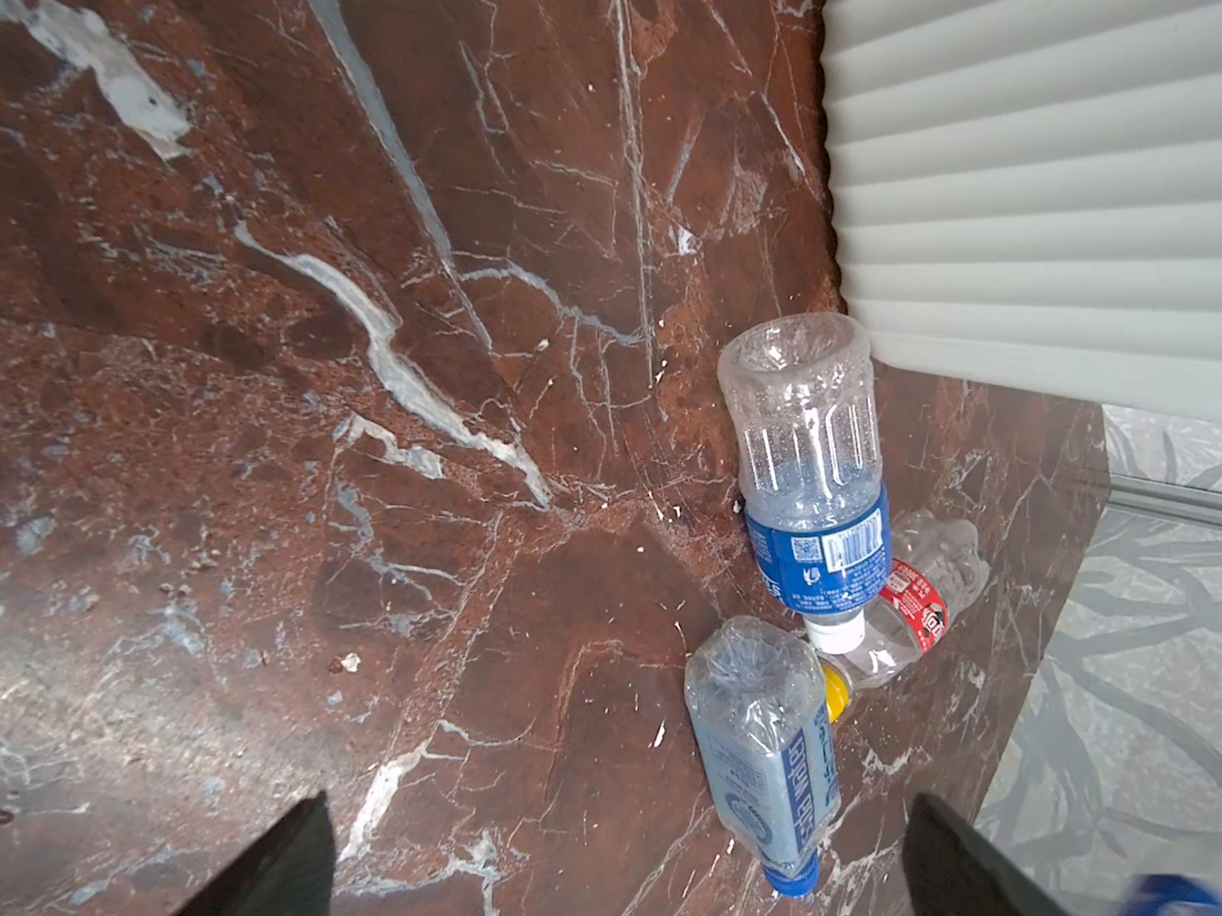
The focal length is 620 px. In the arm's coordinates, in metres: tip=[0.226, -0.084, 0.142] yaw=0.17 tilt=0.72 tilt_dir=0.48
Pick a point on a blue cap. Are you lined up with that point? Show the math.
Blue cap: at (795, 886)
Going straight down, the gripper lands at: (331, 566)
Gap right in the image ≈ 0.212 m
Gap up in the image ≈ -0.223 m
Image right, in the arm's axes = (cos(yaw), sin(yaw)) = (cos(0.17), sin(0.17)) = (0.986, 0.169)
Image up, in the arm's axes = (-sin(yaw), cos(yaw)) = (-0.169, 0.986)
Move = gap right * image right + gap up * image up = 0.212 * (0.986, 0.169) + (-0.223) * (-0.169, 0.986) = (0.247, -0.184) m
Goal = tip + move = (0.226, -0.084) + (0.247, -0.184) = (0.473, -0.268) m
Length of the move = sqrt(0.247^2 + (-0.184)^2) = 0.308 m
Lined up (within 0.02 m)? 0.308 >= 0.02, so no
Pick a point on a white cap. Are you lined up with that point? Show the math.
White cap: at (838, 637)
Going straight down, the gripper lands at: (331, 566)
Gap right in the image ≈ 0.225 m
Gap up in the image ≈ -0.081 m
Image right, in the arm's axes = (cos(yaw), sin(yaw)) = (cos(0.17), sin(0.17)) = (0.986, 0.169)
Image up, in the arm's axes = (-sin(yaw), cos(yaw)) = (-0.169, 0.986)
Move = gap right * image right + gap up * image up = 0.225 * (0.986, 0.169) + (-0.081) * (-0.169, 0.986) = (0.236, -0.042) m
Goal = tip + move = (0.226, -0.084) + (0.236, -0.042) = (0.462, -0.126) m
Length of the move = sqrt(0.236^2 + (-0.042)^2) = 0.240 m
Lined up (within 0.02 m)? 0.240 >= 0.02, so no
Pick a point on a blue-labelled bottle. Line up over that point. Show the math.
Blue-labelled bottle: at (795, 372)
Going straight down, the gripper lands at: (331, 566)
Gap right in the image ≈ 0.163 m
Gap up in the image ≈ 0.049 m
Image right, in the arm's axes = (cos(yaw), sin(yaw)) = (cos(0.17), sin(0.17)) = (0.986, 0.169)
Image up, in the arm's axes = (-sin(yaw), cos(yaw)) = (-0.169, 0.986)
Move = gap right * image right + gap up * image up = 0.163 * (0.986, 0.169) + 0.049 * (-0.169, 0.986) = (0.152, 0.076) m
Goal = tip + move = (0.226, -0.084) + (0.152, 0.076) = (0.378, -0.008) m
Length of the move = sqrt(0.152^2 + 0.076^2) = 0.170 m
Lined up before the move (within 0.02 m)? 0.170 >= 0.02, so no
